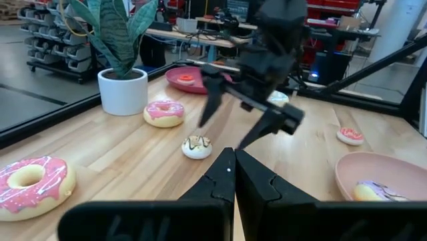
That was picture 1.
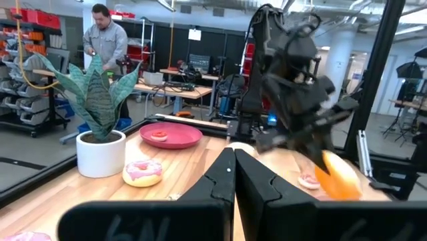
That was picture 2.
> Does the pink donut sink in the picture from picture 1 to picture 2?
Yes.
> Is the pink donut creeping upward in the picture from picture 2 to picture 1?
Yes.
